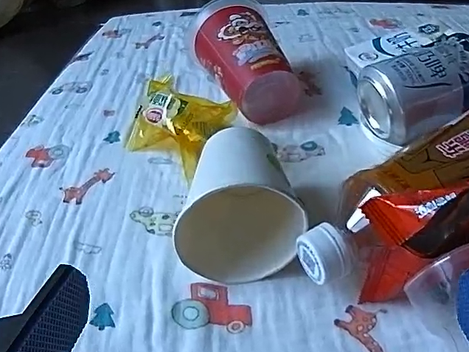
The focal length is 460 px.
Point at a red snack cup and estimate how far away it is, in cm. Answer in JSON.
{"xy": [248, 68], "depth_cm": 37.4}
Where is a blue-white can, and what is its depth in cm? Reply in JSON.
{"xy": [425, 86], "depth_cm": 31.4}
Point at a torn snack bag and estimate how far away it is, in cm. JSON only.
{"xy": [447, 197], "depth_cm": 18.8}
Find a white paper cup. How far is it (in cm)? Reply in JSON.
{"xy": [237, 215], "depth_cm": 23.9}
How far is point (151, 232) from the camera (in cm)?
29.8
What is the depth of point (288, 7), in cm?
66.0
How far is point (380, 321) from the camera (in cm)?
23.3
